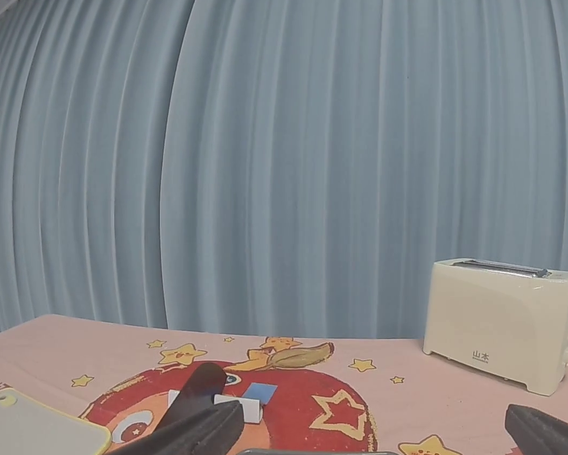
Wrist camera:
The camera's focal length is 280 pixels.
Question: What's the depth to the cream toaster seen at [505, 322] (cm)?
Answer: about 27.5 centimeters

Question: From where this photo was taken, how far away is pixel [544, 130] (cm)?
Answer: about 77.3 centimeters

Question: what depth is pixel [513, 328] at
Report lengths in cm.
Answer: about 26.4 centimeters

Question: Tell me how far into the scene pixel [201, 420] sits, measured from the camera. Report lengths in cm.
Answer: about 7.7 centimeters

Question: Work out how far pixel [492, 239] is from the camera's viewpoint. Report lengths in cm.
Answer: about 85.0 centimeters

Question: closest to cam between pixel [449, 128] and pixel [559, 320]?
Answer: pixel [559, 320]

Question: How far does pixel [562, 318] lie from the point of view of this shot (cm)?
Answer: about 21.6 centimeters

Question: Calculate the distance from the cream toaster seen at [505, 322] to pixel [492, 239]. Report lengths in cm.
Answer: about 75.6 centimeters

